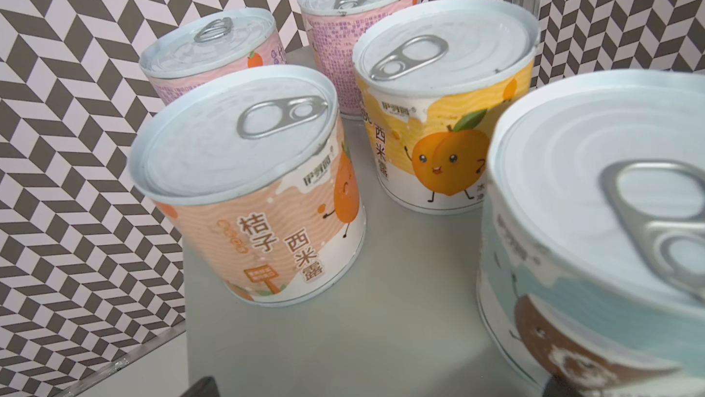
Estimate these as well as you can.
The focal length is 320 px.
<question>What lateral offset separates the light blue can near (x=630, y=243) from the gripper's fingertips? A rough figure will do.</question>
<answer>Right 5 cm.</answer>
